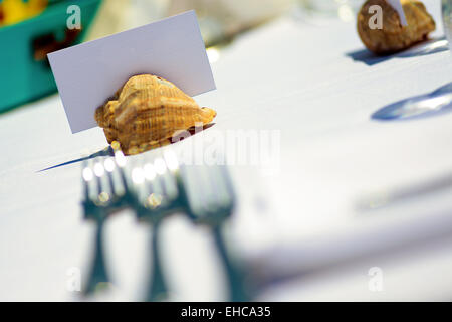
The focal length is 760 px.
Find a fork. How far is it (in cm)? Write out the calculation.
Location: (156, 210)
Edge pixels: (154, 301), (164, 152)
Apparent size = sqrt((164 - 154)^2 + (301 - 152)^2) = 149 px
Real size ≈ 8.3 cm
Depth = focal length * real size / apparent size = 760 * 8.3 / 149 = 42.3 cm
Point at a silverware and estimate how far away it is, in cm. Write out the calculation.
Location: (214, 215)
Edge pixels: (198, 166), (242, 301)
Apparent size = sqrt((242 - 198)^2 + (301 - 166)^2) = 142 px
Real size ≈ 7.4 cm
Depth = focal length * real size / apparent size = 760 * 7.4 / 142 = 39.6 cm
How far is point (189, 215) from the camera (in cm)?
38.7
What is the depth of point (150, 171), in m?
0.452
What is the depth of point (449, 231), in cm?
33.1
